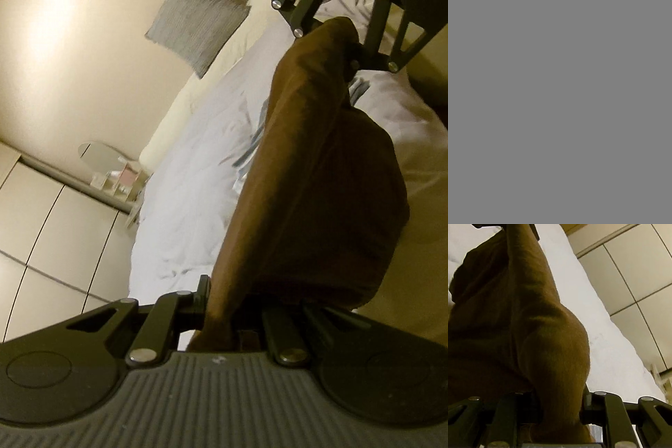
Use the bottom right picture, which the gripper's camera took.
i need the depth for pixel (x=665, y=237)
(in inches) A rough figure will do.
Roughly 92 inches.

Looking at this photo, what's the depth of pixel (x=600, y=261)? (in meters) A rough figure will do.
About 2.70 meters.

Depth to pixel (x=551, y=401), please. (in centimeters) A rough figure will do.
It's roughly 9 centimeters from the lens.

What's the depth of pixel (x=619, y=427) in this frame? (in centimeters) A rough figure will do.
7 centimeters or so.

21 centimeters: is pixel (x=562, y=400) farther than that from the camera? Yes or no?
no

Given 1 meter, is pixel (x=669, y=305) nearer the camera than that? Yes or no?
no

